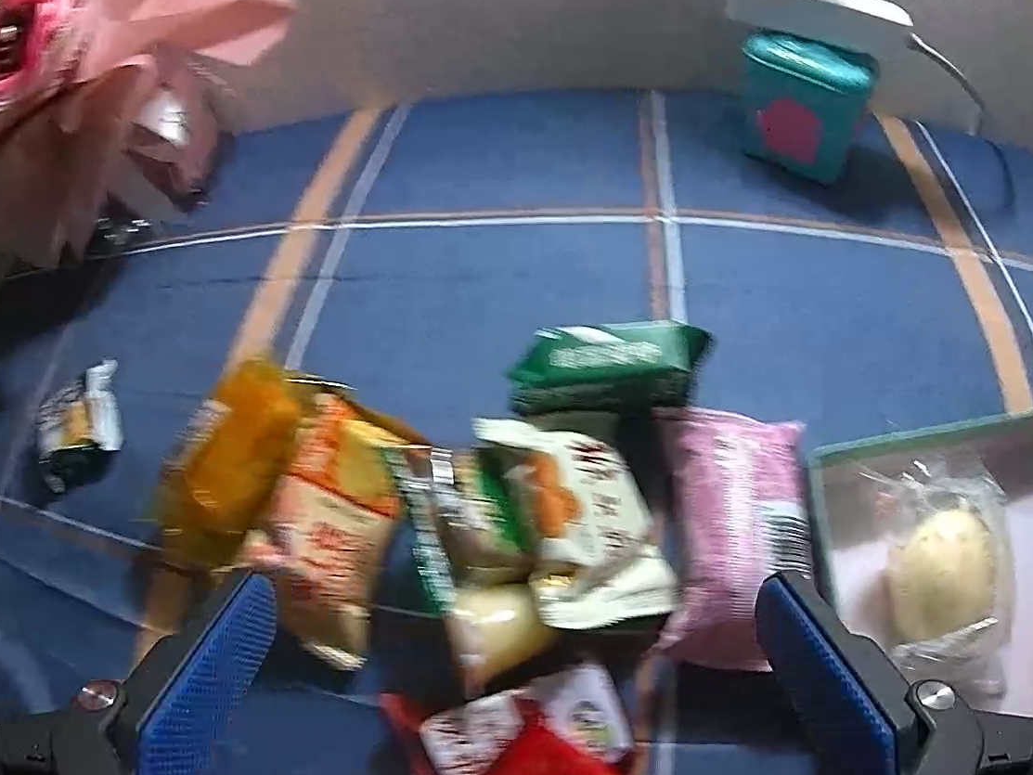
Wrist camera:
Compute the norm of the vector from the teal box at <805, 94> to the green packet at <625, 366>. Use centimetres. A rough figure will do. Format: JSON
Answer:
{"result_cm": 22}
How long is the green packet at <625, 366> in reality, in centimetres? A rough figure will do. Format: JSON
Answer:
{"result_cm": 8}
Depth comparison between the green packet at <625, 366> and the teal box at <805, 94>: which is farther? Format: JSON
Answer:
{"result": "teal box"}
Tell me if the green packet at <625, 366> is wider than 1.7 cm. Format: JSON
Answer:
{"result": true}
